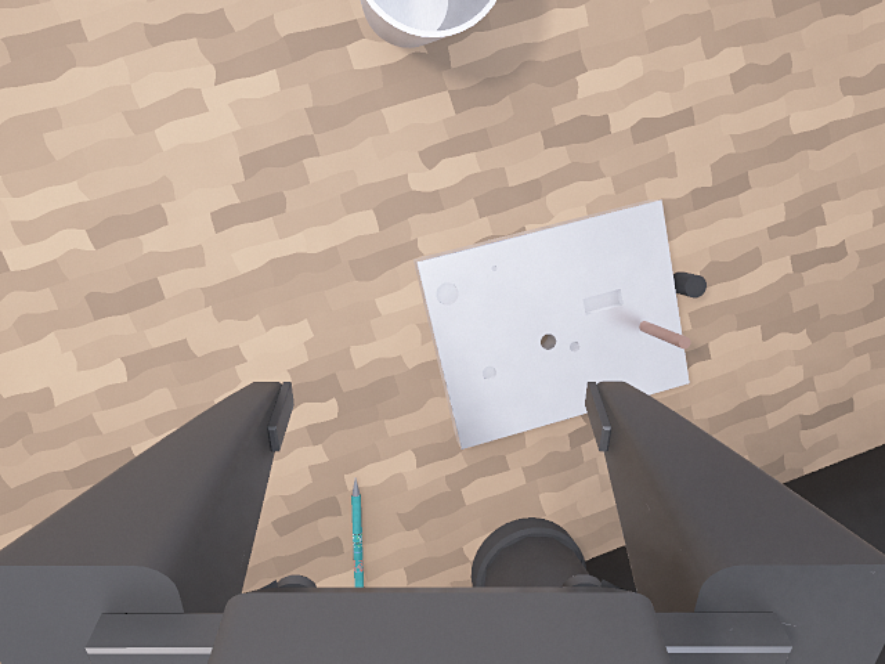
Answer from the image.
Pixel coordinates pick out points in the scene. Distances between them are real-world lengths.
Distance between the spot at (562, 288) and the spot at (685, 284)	9.3 cm
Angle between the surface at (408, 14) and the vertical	90°
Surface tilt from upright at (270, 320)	90°
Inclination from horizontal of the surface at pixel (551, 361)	0°
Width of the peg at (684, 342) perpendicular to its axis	0.8 cm
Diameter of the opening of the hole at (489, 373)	1.0 cm
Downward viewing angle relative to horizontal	75°
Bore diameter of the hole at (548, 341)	1.2 cm
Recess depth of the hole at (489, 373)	0.5 cm
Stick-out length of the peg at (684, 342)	5.8 cm
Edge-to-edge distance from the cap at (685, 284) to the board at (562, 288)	0.5 cm
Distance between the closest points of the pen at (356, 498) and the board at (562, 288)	8.0 cm
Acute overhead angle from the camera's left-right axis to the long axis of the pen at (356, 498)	89°
